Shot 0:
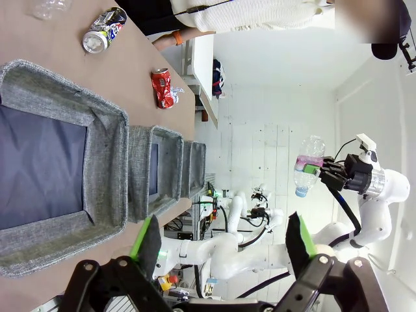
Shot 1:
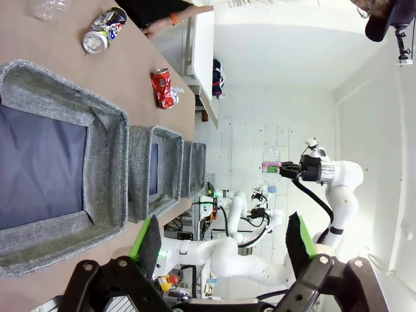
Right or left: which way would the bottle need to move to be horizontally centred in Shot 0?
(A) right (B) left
(B) left

